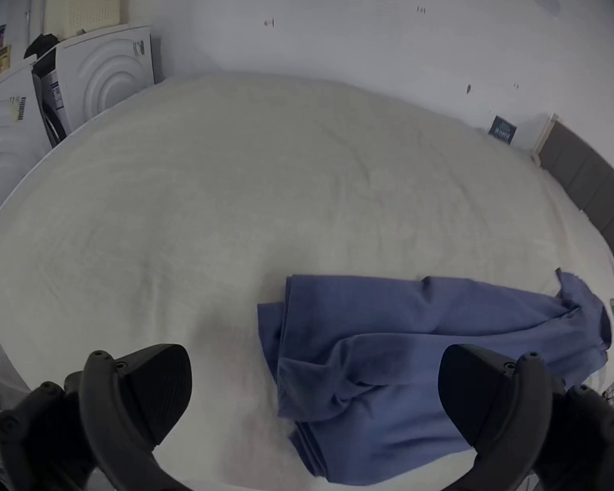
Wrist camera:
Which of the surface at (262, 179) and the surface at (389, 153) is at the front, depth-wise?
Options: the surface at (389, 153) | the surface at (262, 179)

the surface at (262, 179)

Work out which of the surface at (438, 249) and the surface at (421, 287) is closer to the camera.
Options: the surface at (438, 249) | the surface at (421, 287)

the surface at (421, 287)

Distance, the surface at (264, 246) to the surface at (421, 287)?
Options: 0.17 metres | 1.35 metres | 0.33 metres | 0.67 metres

0.17 metres

